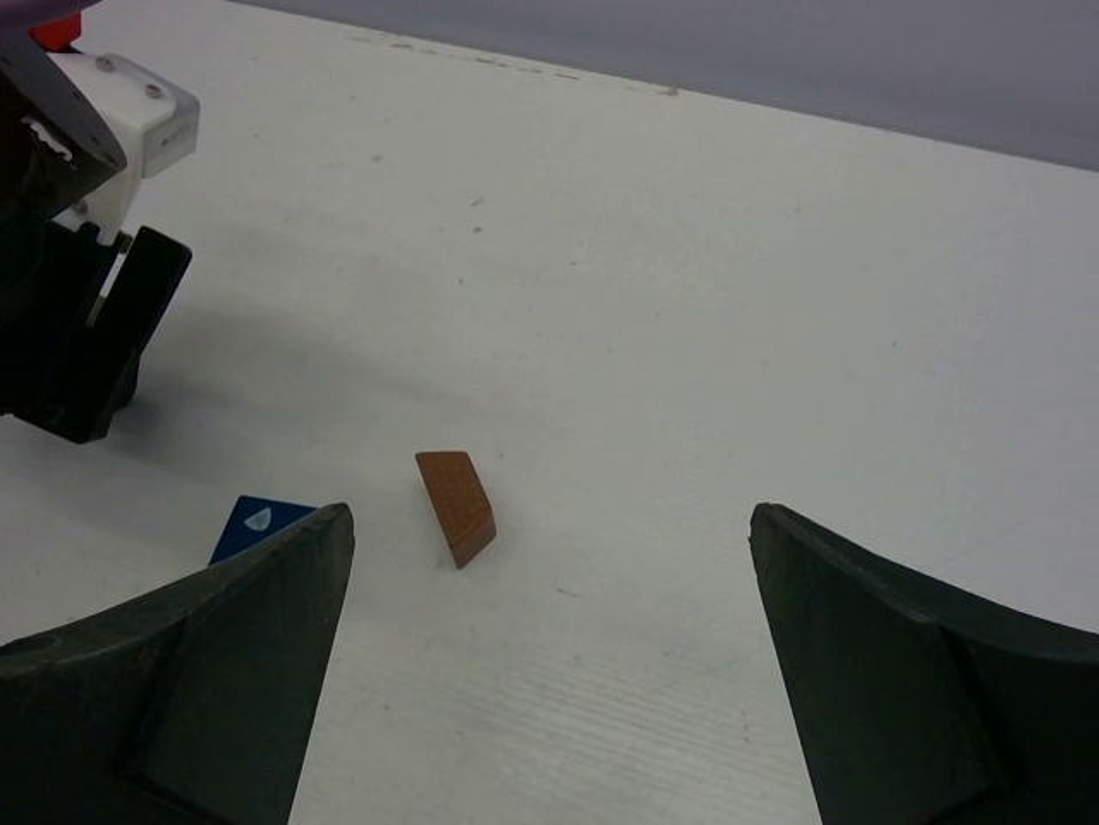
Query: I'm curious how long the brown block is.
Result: 2.0 inches
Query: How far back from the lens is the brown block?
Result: 12.0 inches
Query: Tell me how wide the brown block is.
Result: 0.9 inches
